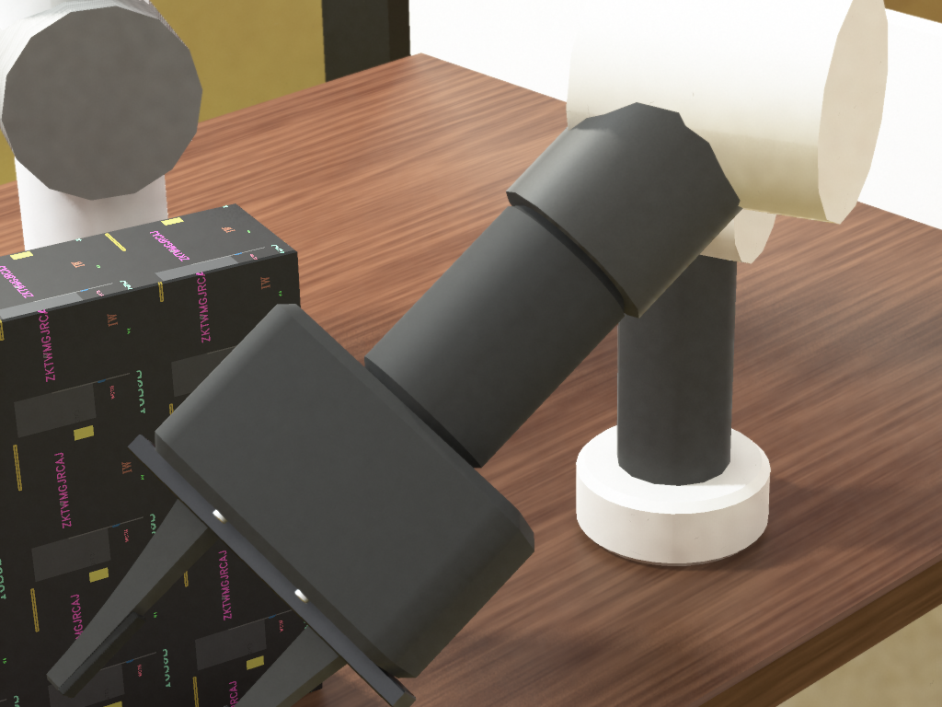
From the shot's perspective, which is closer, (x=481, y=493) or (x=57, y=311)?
(x=481, y=493)

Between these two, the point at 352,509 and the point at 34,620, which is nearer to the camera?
the point at 352,509

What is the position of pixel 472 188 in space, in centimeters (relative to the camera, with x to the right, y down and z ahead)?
(0.1, -10.9, 153.1)

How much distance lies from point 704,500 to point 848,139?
16.60 inches

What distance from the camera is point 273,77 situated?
12.026 ft

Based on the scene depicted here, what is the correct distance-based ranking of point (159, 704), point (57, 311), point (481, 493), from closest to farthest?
point (481, 493), point (57, 311), point (159, 704)

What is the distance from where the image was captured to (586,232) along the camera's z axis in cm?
66.8

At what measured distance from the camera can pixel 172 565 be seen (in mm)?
681

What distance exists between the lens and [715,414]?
3.576ft

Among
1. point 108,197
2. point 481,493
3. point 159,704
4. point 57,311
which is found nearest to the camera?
point 481,493

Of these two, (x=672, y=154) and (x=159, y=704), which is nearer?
(x=672, y=154)

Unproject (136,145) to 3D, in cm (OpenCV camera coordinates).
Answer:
(-16.9, -10.5, 117.1)

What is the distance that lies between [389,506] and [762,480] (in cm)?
47.9

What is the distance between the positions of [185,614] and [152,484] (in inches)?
2.57

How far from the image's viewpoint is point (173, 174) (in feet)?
5.129

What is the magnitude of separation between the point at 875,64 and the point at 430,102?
3.270ft

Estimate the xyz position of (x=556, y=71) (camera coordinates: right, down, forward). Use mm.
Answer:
(62, -204, 1673)

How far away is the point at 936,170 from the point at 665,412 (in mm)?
435

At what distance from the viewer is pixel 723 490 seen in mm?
1094

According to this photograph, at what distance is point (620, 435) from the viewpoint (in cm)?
110.9

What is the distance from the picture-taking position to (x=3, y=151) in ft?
11.150

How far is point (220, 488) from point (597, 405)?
602 mm

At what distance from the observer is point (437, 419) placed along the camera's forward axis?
0.666 m
